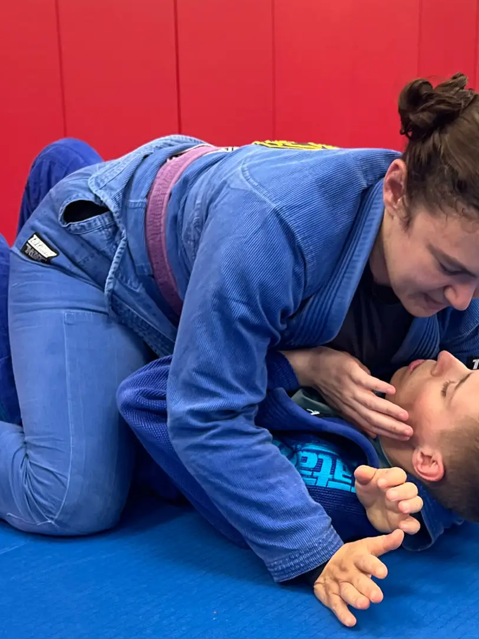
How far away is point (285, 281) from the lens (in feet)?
3.37

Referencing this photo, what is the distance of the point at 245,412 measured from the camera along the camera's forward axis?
1.07 m

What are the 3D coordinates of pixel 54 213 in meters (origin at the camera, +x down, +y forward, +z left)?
(-0.16, 1.36, 0.28)

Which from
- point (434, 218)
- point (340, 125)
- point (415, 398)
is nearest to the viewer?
point (434, 218)

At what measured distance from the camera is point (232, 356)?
1037 mm

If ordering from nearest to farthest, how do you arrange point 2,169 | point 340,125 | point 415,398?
point 415,398, point 2,169, point 340,125

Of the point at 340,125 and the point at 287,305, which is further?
the point at 340,125

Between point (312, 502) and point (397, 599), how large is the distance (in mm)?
164

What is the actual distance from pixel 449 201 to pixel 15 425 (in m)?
0.73

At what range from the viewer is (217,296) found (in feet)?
3.32

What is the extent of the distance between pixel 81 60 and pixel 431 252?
2467 mm

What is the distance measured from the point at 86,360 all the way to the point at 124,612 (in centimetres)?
38

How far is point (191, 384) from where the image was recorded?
3.43ft

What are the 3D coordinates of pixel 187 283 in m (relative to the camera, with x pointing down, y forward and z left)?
(-0.05, 1.21, 0.07)

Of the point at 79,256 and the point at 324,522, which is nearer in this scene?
the point at 324,522

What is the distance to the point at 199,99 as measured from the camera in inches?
143

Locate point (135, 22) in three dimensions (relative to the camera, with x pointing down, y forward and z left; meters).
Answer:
(-1.10, 3.33, 0.39)

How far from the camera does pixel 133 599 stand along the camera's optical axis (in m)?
1.09

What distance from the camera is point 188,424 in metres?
1.04

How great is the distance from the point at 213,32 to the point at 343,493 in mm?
2854

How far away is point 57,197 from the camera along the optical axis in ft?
4.47

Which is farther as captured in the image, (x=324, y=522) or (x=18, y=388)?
(x=18, y=388)

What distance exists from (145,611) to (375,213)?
0.54 m
